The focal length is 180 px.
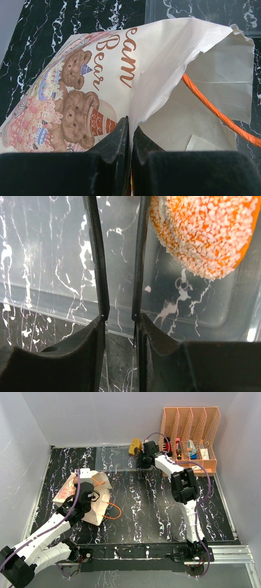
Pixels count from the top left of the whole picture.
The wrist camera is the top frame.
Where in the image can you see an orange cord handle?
(222, 118)

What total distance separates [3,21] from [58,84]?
1.270 ft

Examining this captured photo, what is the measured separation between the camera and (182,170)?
3.1cm

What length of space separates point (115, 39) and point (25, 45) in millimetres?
370

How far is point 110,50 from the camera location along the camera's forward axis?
156 mm

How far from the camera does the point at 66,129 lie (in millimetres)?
183

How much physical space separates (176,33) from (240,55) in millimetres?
59

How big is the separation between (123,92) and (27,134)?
13.9cm

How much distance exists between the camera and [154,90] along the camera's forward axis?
4.32 inches

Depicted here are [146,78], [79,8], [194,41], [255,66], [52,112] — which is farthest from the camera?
[79,8]

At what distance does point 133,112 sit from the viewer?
0.422 ft

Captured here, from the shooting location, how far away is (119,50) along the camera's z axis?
0.491ft

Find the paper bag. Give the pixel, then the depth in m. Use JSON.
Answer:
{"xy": [153, 53], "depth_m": 0.137}

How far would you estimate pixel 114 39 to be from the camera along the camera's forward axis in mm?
156

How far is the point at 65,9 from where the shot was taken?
45.2cm

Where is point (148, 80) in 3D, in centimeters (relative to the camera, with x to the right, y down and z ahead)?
(1.3, -1.2, 12.7)

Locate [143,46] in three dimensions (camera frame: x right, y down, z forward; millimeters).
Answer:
(10, -41, 141)

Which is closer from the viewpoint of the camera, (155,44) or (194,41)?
(194,41)
